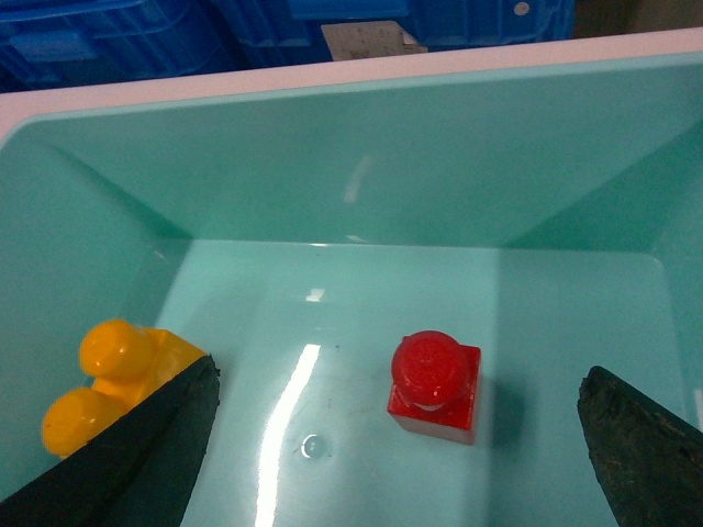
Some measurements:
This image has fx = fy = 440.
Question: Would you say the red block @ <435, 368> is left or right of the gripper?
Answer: My answer: right.

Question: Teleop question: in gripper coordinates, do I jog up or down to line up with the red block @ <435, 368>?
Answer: The gripper should go down.

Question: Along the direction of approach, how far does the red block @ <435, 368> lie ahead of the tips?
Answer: About 3.7 centimetres, forward only.

